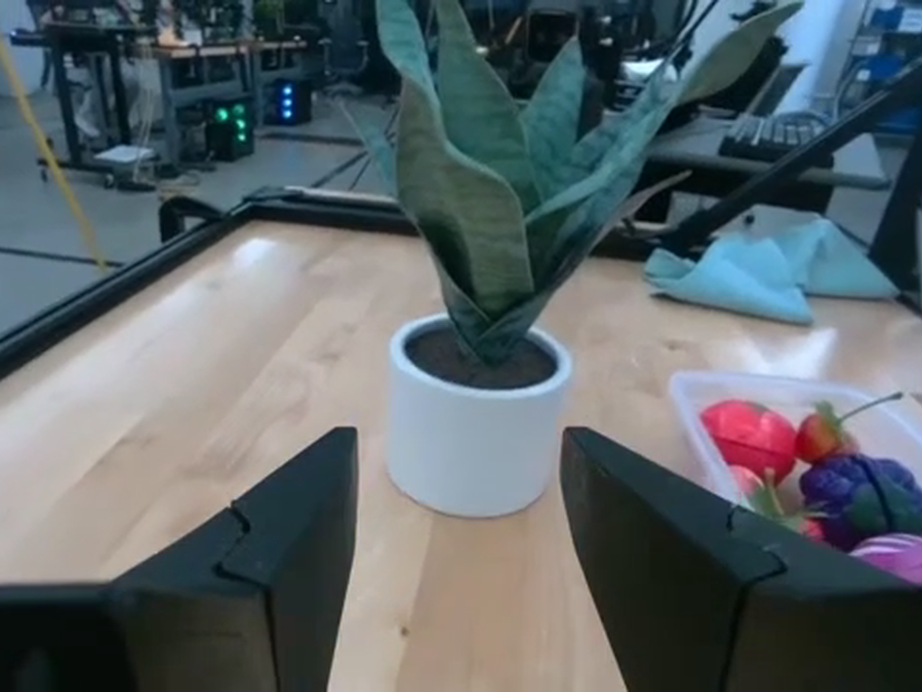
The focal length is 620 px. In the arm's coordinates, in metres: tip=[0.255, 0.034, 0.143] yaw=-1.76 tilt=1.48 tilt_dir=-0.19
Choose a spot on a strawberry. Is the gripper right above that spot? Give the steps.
Strawberry: pixel (823, 439)
Going straight down, the gripper lands: below the image
Gap right in the image ≈ 0.211 m
Gap up in the image ≈ 0.183 m
Image right, in the arm's axes = (cos(yaw), sin(yaw)) = (cos(-1.76), sin(-1.76)) = (-0.188, -0.982)
Image up, in the arm's axes = (-sin(yaw), cos(yaw)) = (0.982, -0.188)
Move = gap right × image right + gap up × image up = 0.211 × (-0.188, -0.982) + 0.183 × (0.982, -0.188) = (0.140, -0.242) m
Goal = tip + move = (0.255, 0.034) + (0.140, -0.242) = (0.395, -0.208) m
Length of the move = √(0.140² + (-0.242)²) = 0.280 m
Lined up (within 0.02 m)? 0.280 ≥ 0.02, so no
